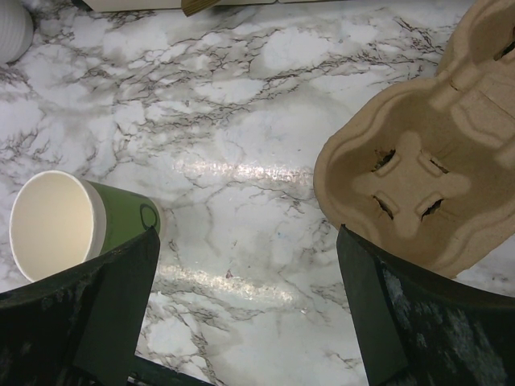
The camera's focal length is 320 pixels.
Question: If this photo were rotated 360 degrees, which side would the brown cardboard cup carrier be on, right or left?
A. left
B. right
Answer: B

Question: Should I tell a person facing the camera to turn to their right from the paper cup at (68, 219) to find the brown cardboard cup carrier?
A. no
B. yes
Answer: A

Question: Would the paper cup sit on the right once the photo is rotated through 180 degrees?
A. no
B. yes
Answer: B

